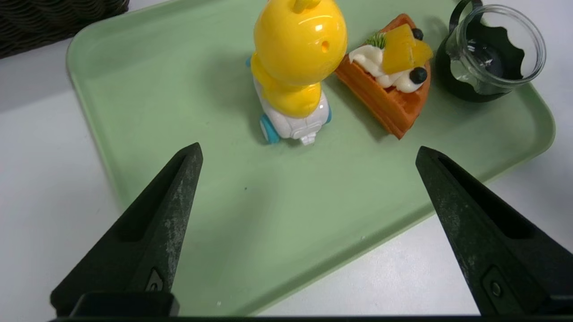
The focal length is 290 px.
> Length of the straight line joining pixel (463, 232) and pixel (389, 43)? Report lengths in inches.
7.1
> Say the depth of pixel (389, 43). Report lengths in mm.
225
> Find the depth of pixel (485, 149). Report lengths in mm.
269
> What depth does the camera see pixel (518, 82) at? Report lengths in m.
0.233
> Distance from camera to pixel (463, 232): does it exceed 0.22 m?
no
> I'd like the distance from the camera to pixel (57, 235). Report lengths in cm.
21.2
